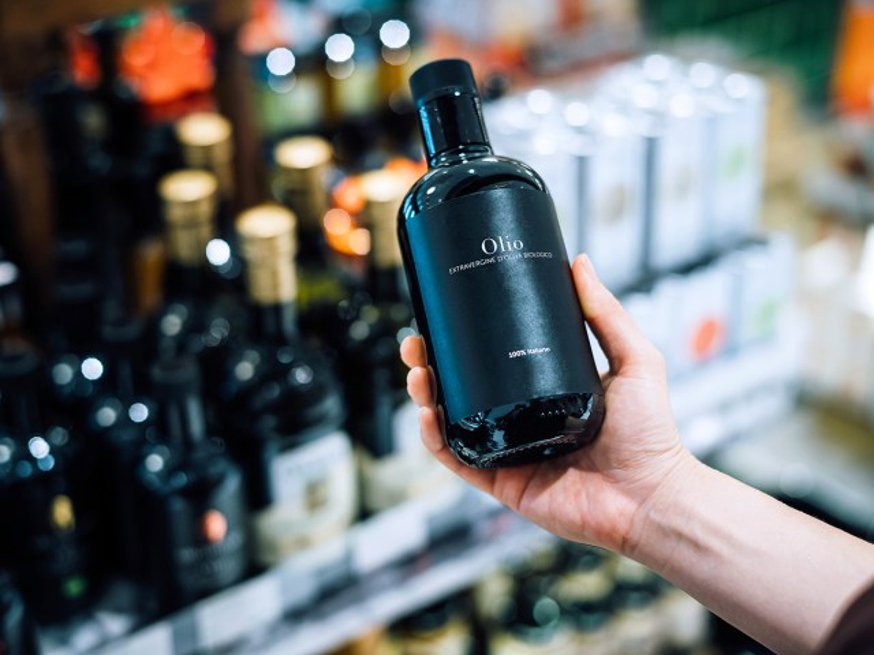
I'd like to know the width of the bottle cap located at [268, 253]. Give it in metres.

0.04 m

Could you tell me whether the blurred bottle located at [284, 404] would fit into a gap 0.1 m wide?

yes

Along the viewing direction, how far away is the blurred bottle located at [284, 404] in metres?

1.33 m

